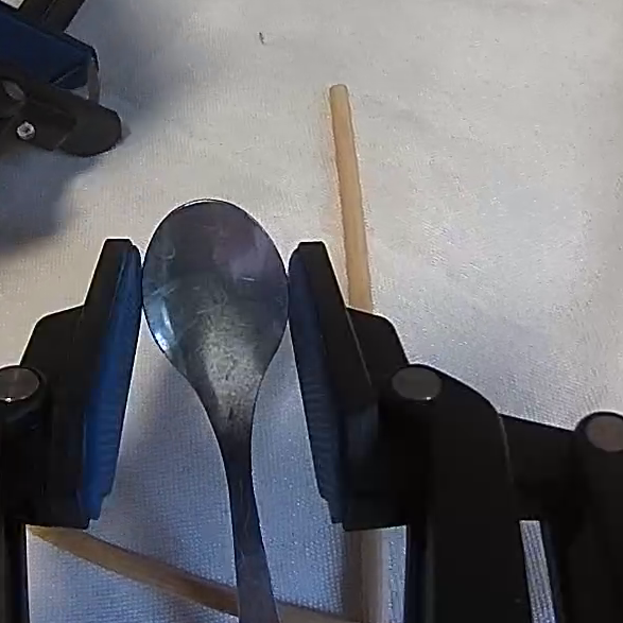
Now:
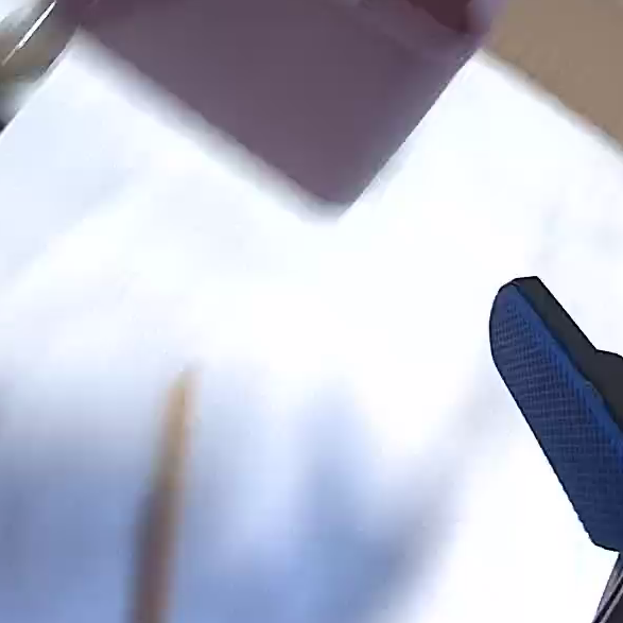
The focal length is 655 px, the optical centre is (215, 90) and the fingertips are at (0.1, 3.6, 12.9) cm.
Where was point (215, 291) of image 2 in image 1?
[347, 27]
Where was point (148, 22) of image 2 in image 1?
out of view
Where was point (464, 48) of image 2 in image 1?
out of view
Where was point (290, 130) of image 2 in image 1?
out of view
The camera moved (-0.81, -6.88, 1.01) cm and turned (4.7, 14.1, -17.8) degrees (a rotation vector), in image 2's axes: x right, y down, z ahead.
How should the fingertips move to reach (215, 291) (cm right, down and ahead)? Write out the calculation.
Match in image 1: (347, 27)
Lens distortion: small
Corrected for the turn = (347, 27) rotated by (-4.7, -14.1, 17.8) degrees = (191, 99)
Shift in y = 99 - 291 = -192 px
Pixels from centre = 99 - 90 = 9 px
Depth = (focal length * move down - pixels from centre * move ahead) / shift = (655 * (-6.88) - 9 * 1.01) / (-192) = (-4506.4 - 9.09) / (-192) = -4515.49 / (-192) = 23.5 cm
Right of the camera ~ 0.0 cm
Down from the camera ~ 7.5 cm
From the fingertips = (right, down, depth) - fingertips = (0.0, 7.5, 23.5) - (0.1, 3.6, 12.9) = (-0.1, 3.9, 10.6) cm
Between the fingers? no
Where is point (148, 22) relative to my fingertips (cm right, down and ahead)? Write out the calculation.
Match in image 1: out of view, so can't triangulate
Depth by eye ~ 26.1 cm
Right of the camera = (x - centre x) * depth / focal length = (148 - 215) * 26.1 / 655 = -2.7 cm
Down from the camera = (y - centre y) * depth / focal length = (22 - 90) * 26.1 / 655 = -2.7 cm
From the fingertips = (right, down, depth) - fingertips = (-2.7, -2.7, 26.1) - (0.1, 3.6, 12.9) = (-2.8, -6.3, 13.2) cm
Between the fingers? no
